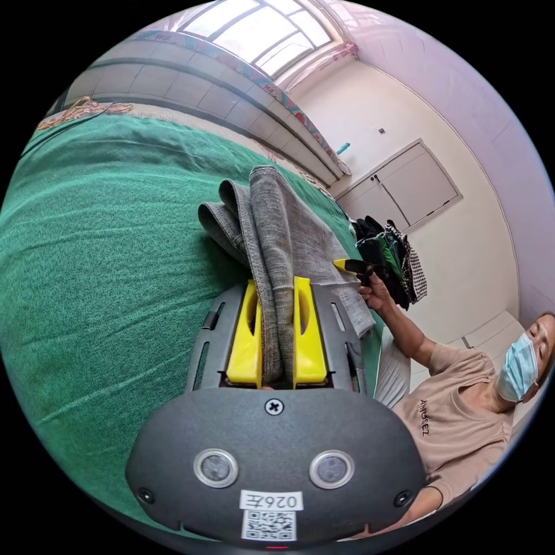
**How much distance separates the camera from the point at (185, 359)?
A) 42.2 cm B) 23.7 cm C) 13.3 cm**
C

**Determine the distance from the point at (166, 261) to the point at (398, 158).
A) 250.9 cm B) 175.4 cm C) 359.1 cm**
C

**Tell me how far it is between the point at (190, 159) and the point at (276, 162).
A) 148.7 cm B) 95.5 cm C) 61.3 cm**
C

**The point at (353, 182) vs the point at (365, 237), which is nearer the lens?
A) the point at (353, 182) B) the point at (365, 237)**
B

